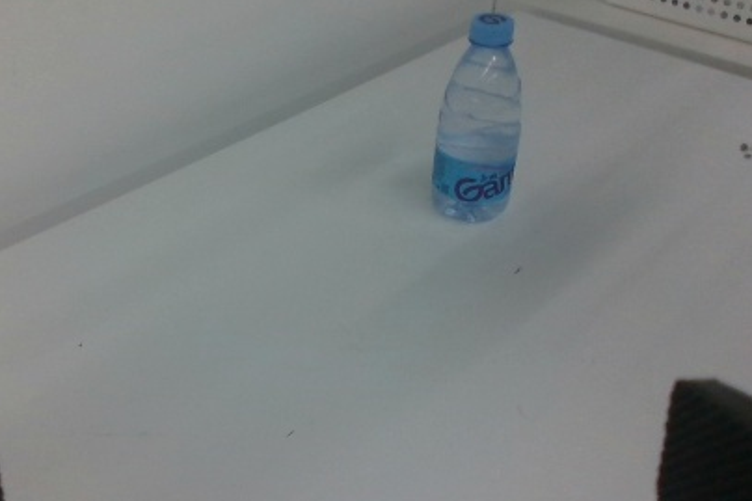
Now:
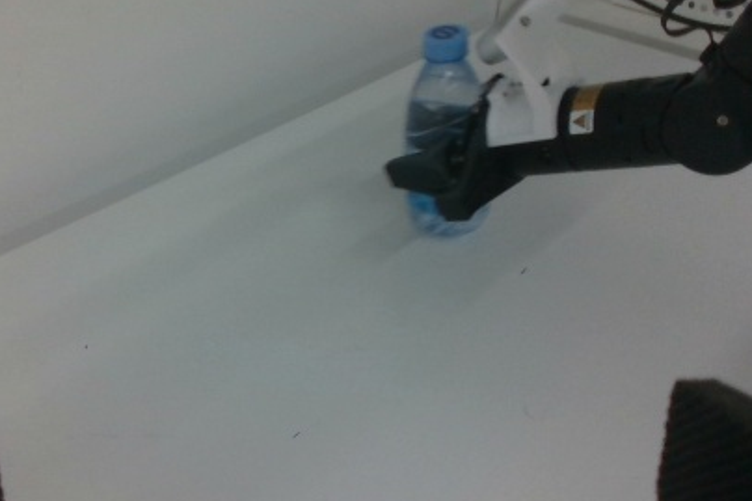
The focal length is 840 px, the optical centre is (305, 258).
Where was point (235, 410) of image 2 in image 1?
[234, 409]
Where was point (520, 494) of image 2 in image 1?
[518, 493]
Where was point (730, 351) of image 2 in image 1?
[727, 350]
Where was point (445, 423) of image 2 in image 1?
[444, 422]
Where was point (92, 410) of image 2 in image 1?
[90, 409]
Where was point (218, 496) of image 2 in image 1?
[217, 495]
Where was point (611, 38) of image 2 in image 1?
[607, 38]
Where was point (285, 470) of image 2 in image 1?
[284, 469]
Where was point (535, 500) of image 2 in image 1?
[533, 498]
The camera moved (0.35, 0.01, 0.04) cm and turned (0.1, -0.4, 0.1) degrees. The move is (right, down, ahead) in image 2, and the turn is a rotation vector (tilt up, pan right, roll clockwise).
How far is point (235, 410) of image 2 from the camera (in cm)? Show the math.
In image 1: (234, 409)
Lens distortion: small
With the camera's turn undone = (234, 409) rotated by (-0.1, 0.4, -0.1) degrees = (240, 411)
Parallax in x = 240 - 235 = 5 px, too small to triangulate
Depth by eye ≈ 54.1 cm
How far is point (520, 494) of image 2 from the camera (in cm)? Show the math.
In image 1: (518, 493)
Lens distortion: small
With the camera's turn undone = (518, 493) rotated by (-0.1, 0.4, -0.1) degrees = (525, 495)
Parallax in x = 525 - 520 = 5 px, too small to triangulate
Depth by eye ≈ 48.6 cm
